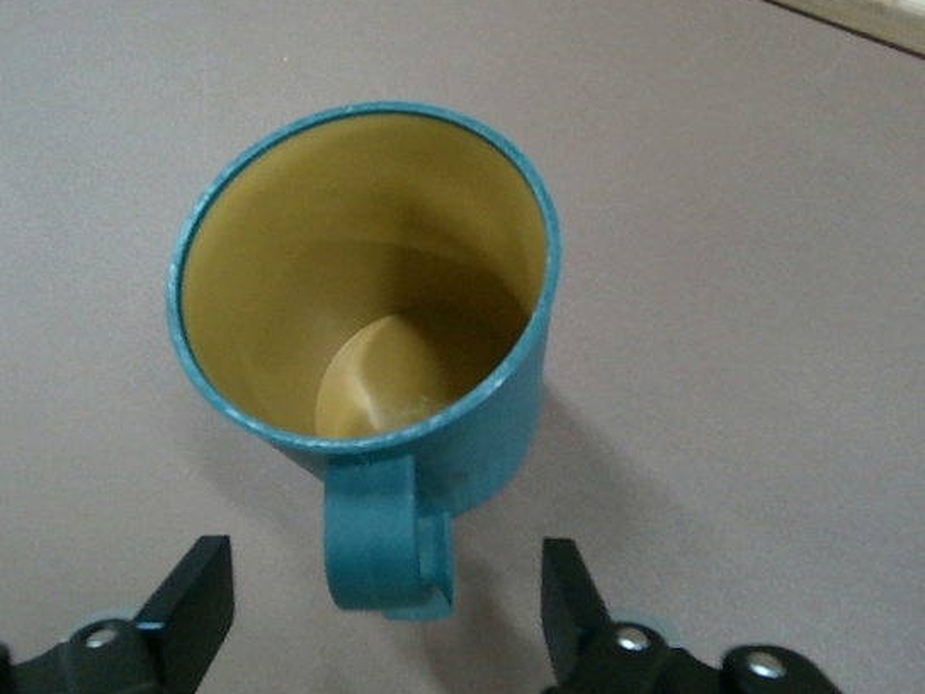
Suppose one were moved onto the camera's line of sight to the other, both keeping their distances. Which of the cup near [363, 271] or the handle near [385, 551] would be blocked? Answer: the cup
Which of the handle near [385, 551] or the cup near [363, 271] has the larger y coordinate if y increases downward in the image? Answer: the handle
